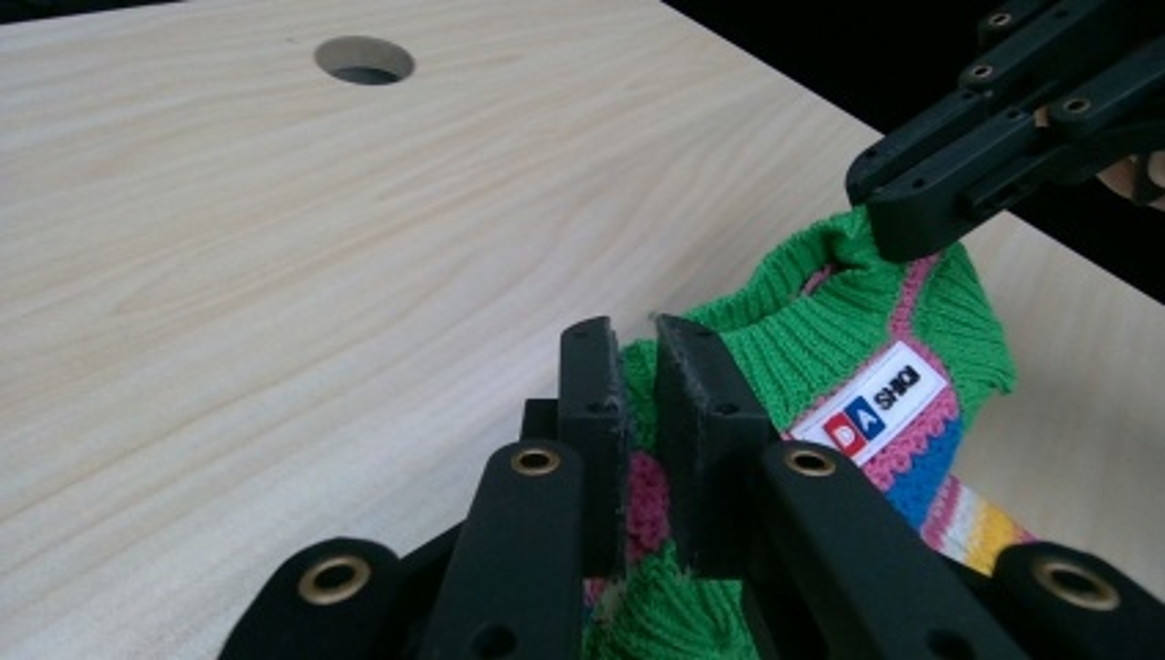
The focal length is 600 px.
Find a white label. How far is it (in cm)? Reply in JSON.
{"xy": [855, 424], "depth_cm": 12.1}
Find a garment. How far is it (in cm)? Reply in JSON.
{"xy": [842, 320], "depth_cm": 14.6}
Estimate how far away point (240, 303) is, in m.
0.202
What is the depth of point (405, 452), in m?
0.183
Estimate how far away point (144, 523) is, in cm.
15.4
